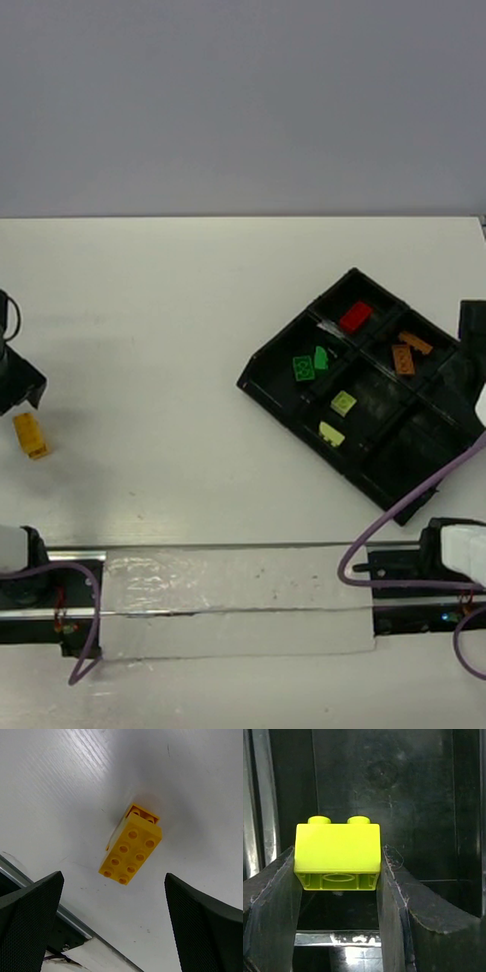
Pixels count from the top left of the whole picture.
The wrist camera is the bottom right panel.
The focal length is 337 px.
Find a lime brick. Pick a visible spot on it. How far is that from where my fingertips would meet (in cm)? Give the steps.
Where the fingertips would meet: pixel (339, 854), depth ≈ 14.9 cm
Lime brick: pixel (337, 854), depth ≈ 13.3 cm
Forward = object depth - fingertip depth = 13.3 - 14.9 = -1.6 cm
Right of the fingertips ≈ 0.0 cm
Down from the fingertips ≈ -0.2 cm
Straight-line distance = √(forward² + right² + down²) = √((-1.6)² + 0.0² + (-0.2)²) = 1.6 cm
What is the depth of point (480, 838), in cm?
15.9
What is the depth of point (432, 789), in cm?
23.2
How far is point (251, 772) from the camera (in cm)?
17.0
